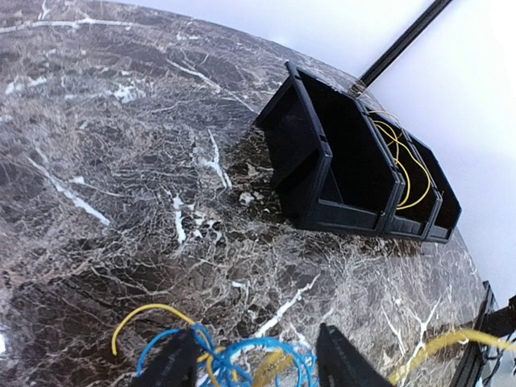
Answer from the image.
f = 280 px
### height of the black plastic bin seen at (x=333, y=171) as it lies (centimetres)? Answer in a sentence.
In this pose, the height of the black plastic bin seen at (x=333, y=171) is 7.9 cm.

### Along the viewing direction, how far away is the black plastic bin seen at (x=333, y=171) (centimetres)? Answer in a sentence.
The black plastic bin seen at (x=333, y=171) sits 34.9 cm from the camera.

